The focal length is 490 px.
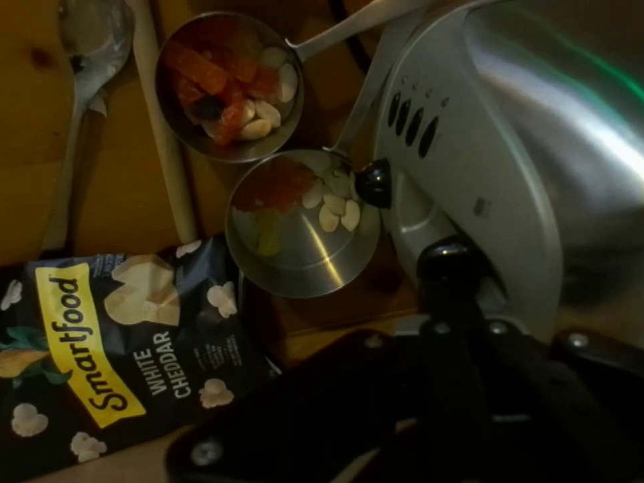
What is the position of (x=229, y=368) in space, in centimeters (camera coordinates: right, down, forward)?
(-5.2, 7.2, 28.2)

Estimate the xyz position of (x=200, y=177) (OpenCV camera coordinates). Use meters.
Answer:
(-0.070, -0.037, 0.293)

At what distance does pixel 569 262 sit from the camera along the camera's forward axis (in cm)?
14.1

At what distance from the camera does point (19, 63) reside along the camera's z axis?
10.06 inches

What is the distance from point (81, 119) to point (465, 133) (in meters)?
0.205

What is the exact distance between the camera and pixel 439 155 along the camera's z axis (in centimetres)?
18.1

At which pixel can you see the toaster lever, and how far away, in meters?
[450,257], 0.166 meters

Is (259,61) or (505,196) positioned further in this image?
(259,61)

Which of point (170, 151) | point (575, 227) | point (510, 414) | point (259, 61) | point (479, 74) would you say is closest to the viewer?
point (510, 414)

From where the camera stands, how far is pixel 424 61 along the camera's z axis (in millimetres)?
210

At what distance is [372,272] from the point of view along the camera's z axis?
334mm

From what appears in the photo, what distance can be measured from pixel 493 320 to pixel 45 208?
265 mm

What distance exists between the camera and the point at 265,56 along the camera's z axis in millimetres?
256

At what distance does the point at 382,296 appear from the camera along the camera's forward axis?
0.344 metres

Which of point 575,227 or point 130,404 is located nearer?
point 575,227

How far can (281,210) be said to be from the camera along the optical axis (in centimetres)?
29.3

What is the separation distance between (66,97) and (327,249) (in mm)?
163

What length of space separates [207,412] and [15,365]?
0.353ft
